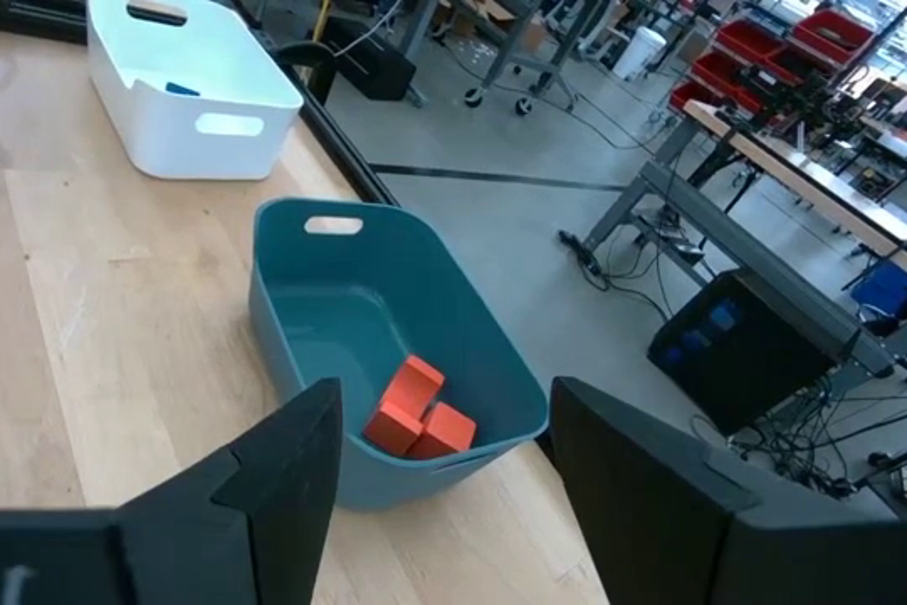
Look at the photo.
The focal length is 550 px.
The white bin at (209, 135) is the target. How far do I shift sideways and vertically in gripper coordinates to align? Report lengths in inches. 6.1 inches to the left, then 1.3 inches up
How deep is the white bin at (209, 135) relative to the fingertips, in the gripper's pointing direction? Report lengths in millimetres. 352 millimetres
